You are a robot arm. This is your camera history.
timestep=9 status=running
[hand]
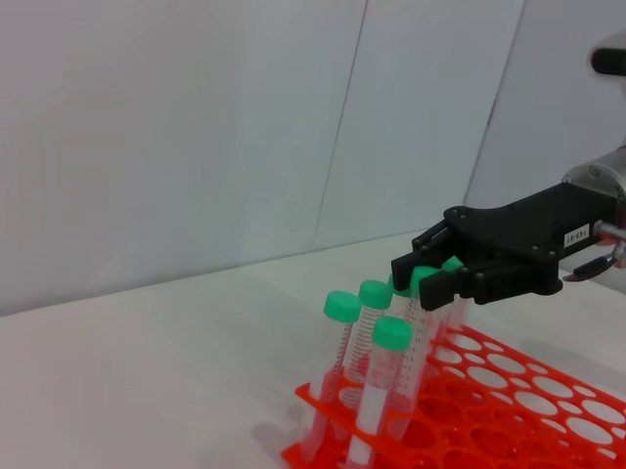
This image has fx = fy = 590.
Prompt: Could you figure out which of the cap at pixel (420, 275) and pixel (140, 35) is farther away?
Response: Pixel (140, 35)

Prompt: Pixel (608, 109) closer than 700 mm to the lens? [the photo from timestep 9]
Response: No

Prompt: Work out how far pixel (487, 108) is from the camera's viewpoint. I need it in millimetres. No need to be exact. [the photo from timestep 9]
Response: 964 mm

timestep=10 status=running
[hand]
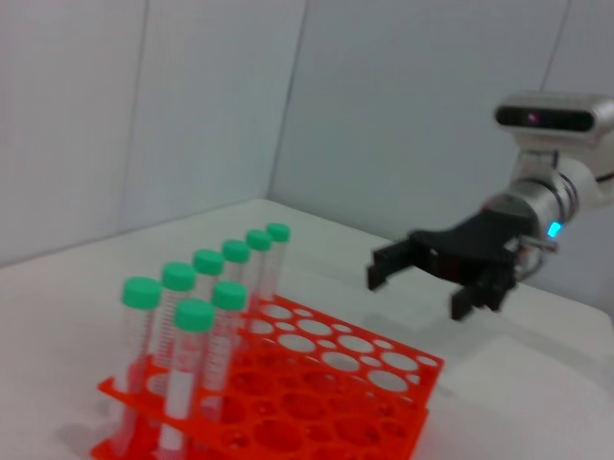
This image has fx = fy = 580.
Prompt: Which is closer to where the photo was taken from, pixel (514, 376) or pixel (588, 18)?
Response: Pixel (514, 376)

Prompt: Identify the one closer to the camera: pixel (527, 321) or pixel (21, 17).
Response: Pixel (21, 17)

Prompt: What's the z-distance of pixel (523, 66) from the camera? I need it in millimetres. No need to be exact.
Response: 857 mm

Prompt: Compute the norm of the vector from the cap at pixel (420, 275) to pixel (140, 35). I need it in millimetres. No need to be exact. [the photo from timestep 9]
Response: 298 mm

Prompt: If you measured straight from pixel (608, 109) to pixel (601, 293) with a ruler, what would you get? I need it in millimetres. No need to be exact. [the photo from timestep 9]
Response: 266 mm

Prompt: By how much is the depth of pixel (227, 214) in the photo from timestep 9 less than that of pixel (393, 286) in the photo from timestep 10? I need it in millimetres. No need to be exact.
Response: 143 mm

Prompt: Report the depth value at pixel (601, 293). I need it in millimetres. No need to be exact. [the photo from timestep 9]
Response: 862 mm

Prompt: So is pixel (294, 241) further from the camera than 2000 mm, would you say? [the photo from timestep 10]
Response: No

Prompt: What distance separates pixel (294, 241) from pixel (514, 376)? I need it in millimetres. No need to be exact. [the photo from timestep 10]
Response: 364 mm

